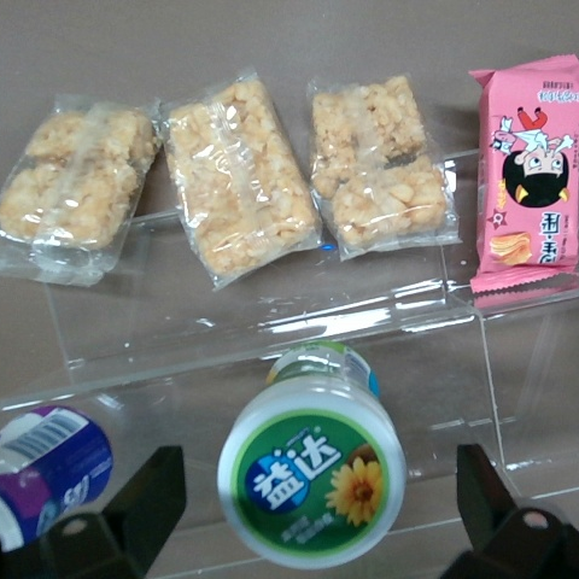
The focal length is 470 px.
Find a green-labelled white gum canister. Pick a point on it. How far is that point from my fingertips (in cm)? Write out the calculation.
Where the fingertips would meet: pixel (324, 450), depth ≈ 15.5 cm
Green-labelled white gum canister: pixel (313, 473), depth ≈ 13.3 cm
Ahead = object depth - fingertip depth = 13.3 - 15.5 = -2.2 cm
Right of the fingertips ≈ -0.2 cm
Down from the fingertips ≈ -0.1 cm
Straight-line distance = √(ahead² + right² + down²) = √((-2.2)² + (-0.2)² + (-0.1)²) = 2.2 cm
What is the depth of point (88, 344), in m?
0.296
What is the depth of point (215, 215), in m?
0.256
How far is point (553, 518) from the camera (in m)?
0.096
